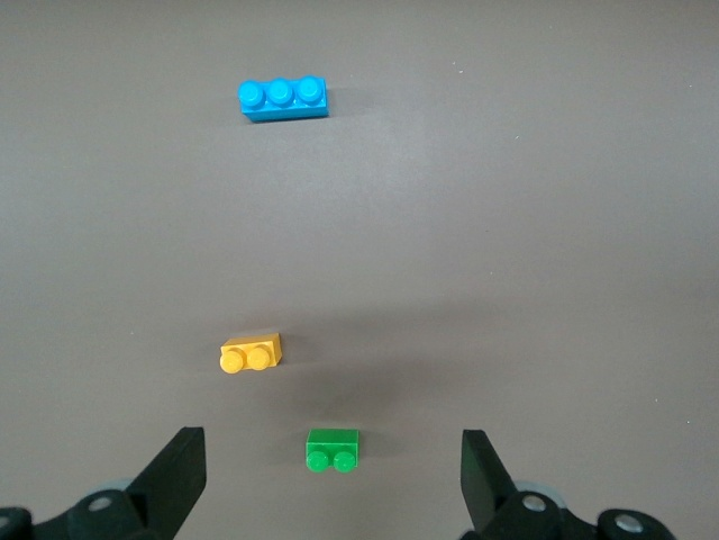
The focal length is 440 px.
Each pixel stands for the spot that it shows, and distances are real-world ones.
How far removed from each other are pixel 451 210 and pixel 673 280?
29.4cm

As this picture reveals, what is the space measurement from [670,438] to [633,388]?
0.09m

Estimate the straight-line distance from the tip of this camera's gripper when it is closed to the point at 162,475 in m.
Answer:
0.06

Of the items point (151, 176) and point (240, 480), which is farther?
point (240, 480)

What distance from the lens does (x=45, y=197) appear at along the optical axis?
0.53 meters

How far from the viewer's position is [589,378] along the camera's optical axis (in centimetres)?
55.5

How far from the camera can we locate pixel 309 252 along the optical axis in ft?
1.75

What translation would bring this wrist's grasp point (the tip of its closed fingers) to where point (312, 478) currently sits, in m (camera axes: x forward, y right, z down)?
(0.407, -0.056, 0.206)

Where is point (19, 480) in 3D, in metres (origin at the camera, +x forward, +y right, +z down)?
(0.569, -0.451, 0.270)

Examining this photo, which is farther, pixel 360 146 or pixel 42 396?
pixel 42 396

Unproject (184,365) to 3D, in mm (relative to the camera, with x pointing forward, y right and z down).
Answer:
(551, -226, 114)

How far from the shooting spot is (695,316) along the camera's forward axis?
0.55 m

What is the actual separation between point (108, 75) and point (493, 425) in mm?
639

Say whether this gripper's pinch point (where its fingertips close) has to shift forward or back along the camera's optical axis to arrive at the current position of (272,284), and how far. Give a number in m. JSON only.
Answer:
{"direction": "forward", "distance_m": 0.375}

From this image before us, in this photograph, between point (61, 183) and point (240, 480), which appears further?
point (240, 480)

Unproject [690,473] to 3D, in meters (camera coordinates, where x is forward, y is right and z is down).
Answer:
(0.572, 0.433, 0.262)

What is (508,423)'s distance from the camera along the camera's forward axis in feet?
1.85

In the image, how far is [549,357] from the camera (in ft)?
1.81

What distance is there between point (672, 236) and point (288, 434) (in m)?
0.54

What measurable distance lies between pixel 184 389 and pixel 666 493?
649mm

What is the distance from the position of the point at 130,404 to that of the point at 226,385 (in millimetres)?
127

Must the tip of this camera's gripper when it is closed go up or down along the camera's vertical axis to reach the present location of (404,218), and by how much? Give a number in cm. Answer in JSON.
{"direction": "up", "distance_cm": 13.0}

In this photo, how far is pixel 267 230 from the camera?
1.743ft

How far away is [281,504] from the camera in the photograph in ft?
1.89

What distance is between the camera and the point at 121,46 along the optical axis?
1.655 feet
